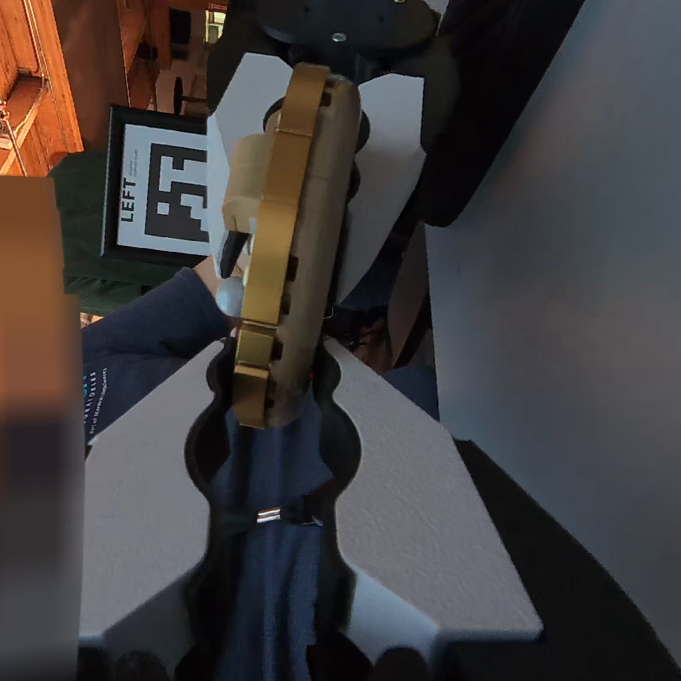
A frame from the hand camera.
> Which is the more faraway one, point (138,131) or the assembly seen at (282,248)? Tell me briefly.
Of point (138,131) and the assembly seen at (282,248), the camera is farther from point (138,131).
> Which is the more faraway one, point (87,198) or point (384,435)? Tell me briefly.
Of point (87,198) and point (384,435), the camera is farther from point (87,198).
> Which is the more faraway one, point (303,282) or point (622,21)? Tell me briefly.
Of point (303,282) and point (622,21), the camera is farther from point (622,21).
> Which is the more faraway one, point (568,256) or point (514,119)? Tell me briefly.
Of point (568,256) and point (514,119), the camera is farther from point (514,119).
